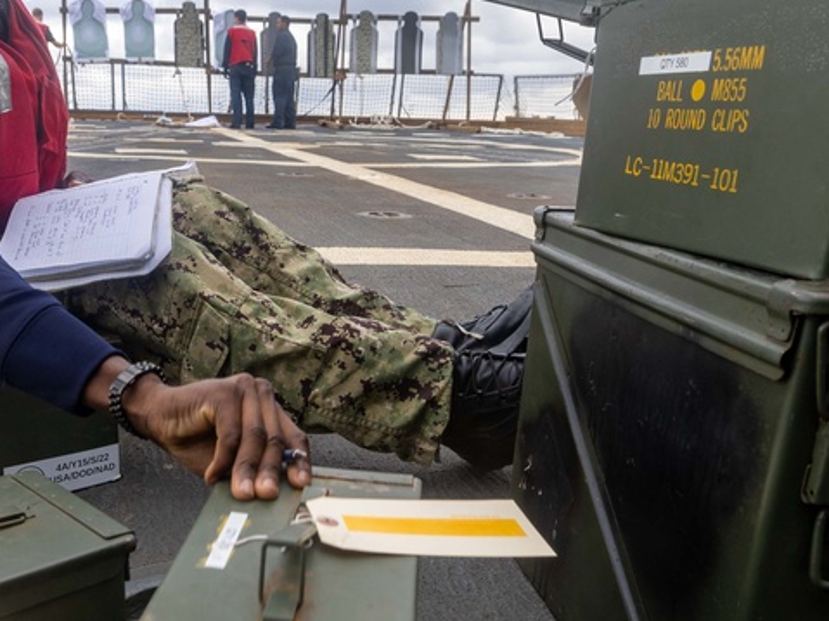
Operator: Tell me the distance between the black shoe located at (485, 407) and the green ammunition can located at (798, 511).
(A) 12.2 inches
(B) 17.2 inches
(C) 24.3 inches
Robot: B
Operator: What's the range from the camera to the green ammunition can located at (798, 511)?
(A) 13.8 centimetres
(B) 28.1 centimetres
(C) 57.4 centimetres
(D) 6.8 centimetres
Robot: C
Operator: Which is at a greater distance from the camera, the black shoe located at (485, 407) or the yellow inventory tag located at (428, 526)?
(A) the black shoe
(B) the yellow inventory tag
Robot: A
